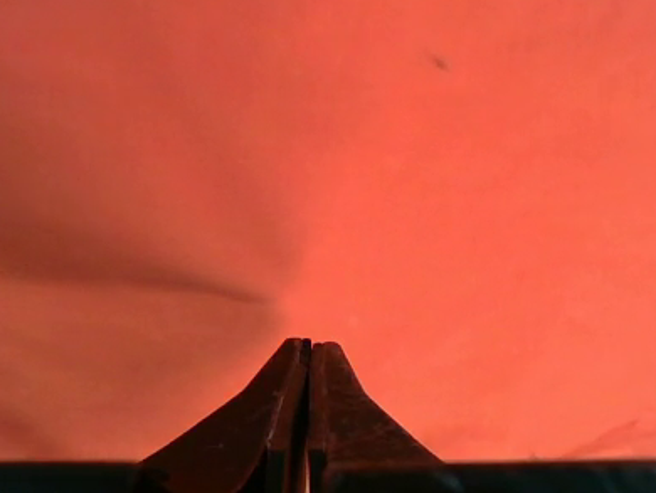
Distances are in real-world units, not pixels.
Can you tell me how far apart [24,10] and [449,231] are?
0.100 m

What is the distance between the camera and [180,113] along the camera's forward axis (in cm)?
12.2

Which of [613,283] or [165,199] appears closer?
[165,199]

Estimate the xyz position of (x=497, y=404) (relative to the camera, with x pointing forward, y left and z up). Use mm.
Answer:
(207, -54, -50)

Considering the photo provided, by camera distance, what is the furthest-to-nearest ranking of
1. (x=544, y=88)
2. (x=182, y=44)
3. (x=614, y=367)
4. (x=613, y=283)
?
(x=614, y=367)
(x=613, y=283)
(x=544, y=88)
(x=182, y=44)

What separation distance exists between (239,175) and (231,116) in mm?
12

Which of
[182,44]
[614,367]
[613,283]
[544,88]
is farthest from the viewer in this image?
[614,367]

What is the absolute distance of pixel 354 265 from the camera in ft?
0.511

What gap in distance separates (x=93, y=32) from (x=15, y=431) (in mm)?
95

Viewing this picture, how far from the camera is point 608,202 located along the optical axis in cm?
17.2

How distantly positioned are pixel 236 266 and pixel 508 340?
89 millimetres

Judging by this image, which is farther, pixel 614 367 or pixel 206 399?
pixel 614 367

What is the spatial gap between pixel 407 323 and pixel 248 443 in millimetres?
93

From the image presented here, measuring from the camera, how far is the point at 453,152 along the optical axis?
14.7cm

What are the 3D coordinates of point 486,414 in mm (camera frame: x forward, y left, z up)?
(208, -51, -54)

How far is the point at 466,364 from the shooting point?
19.0cm

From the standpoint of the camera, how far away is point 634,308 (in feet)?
0.664

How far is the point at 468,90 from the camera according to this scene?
0.140 metres

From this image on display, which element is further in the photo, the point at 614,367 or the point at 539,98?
the point at 614,367

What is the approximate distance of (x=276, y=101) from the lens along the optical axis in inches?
5.00

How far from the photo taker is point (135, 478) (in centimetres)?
3.4

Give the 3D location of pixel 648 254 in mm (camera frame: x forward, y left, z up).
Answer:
(190, -93, -2)

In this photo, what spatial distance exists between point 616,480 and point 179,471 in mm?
55
